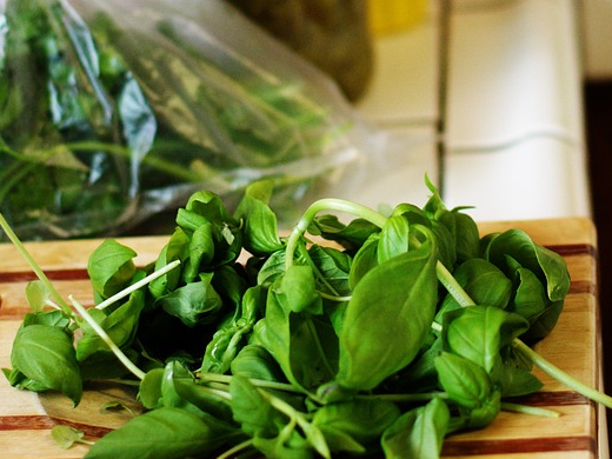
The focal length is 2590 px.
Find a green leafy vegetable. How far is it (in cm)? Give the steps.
Location: (303, 337)
Endpoints: (13, 351), (556, 319)
Size in pixels = √((556 − 13)² + (351 − 319)²) = 544 px
True size ≈ 18.8 cm
Depth = focal length × true size / size in pixels = 2590 × 18.8 / 544 = 89.5 cm
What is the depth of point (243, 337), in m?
0.914
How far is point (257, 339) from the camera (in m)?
0.899
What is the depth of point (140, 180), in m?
1.037
